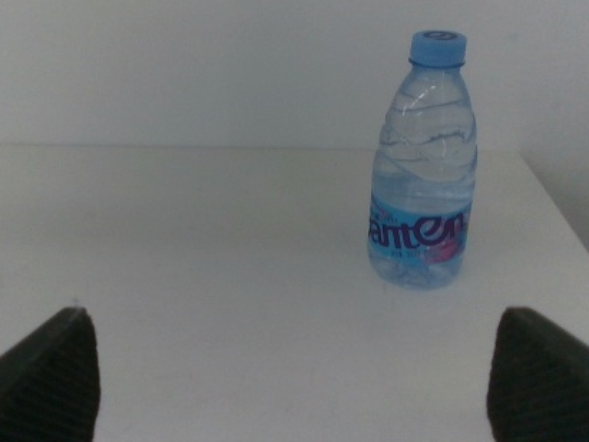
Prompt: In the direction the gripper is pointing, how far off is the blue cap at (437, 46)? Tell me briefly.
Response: 11 inches or so.

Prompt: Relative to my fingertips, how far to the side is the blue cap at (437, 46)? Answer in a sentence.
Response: I'd say 4 inches right.

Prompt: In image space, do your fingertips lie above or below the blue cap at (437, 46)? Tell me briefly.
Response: In the photo, the fingertips are below the blue cap at (437, 46).

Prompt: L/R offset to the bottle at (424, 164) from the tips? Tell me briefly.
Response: Roughly 4 inches right.

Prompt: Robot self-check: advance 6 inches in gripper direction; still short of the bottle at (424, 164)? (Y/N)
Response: Y

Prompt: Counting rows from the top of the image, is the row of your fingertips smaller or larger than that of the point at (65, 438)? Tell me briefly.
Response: The row number is smaller for the fingertips.

